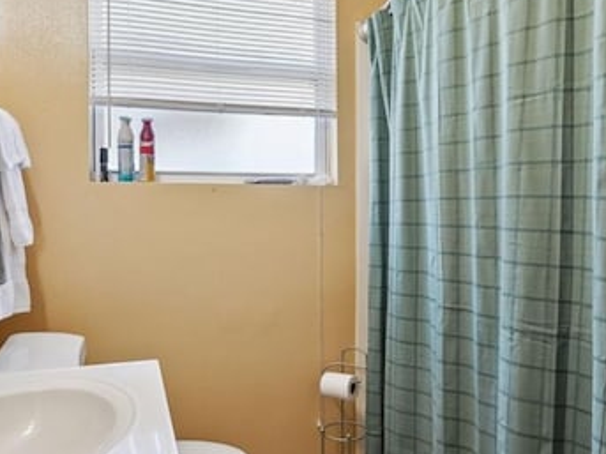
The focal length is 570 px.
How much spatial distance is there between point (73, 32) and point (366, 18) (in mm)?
1071

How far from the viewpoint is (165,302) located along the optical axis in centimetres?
201

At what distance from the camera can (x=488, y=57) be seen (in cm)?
139

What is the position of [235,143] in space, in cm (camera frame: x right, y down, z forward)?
(-25, -32, 216)

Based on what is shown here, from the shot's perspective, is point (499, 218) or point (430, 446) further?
point (430, 446)

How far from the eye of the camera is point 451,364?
61.4 inches

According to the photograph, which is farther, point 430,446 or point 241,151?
point 241,151

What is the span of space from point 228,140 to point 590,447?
154cm

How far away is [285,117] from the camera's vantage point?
86.3 inches

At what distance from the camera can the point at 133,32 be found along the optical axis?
2.00 metres

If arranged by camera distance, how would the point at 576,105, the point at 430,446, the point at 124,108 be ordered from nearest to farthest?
the point at 576,105, the point at 430,446, the point at 124,108

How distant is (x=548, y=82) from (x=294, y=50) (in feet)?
3.84

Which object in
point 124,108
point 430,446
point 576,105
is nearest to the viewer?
point 576,105

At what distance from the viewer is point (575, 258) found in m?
1.22

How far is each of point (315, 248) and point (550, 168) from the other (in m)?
1.08

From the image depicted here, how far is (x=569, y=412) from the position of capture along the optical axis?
1.24 metres

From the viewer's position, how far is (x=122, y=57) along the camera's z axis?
199cm

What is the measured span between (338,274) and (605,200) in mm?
1267

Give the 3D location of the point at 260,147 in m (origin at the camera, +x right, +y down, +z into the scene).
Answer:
(-0.16, -0.31, 2.19)

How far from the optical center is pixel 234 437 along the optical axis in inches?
82.9

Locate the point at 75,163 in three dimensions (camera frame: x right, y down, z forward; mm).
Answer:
(-755, -213, 1904)

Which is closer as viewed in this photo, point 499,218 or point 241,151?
point 499,218

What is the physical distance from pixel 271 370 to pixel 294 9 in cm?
137
